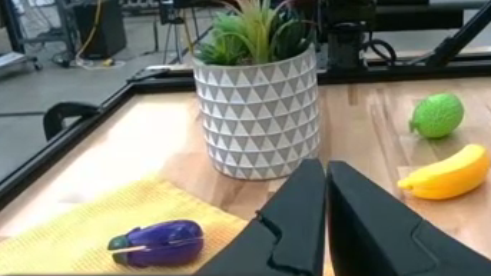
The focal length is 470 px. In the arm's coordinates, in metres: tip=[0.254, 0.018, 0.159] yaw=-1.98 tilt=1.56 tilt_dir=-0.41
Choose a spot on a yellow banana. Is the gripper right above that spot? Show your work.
Yellow banana: at (454, 175)
Going straight down, the gripper lands: below the image
Error right in the image ≈ 0.113 m
Error up in the image ≈ 0.220 m
Image right, in the arm's axes = (cos(yaw), sin(yaw)) = (cos(-1.98), sin(-1.98)) = (-0.398, -0.917)
Image up, in the arm's axes = (-sin(yaw), cos(yaw)) = (0.917, -0.398)
Move = error right × image right + error up × image up = 0.113 × (-0.398, -0.917) + 0.220 × (0.917, -0.398) = (0.157, -0.191) m
Goal = tip + move = (0.254, 0.018) + (0.157, -0.191) = (0.411, -0.173) m
Distance to move = √(0.157² + (-0.191)²) = 0.247 m
Lined up (within 0.02 m)? 0.247 ≥ 0.02, so no
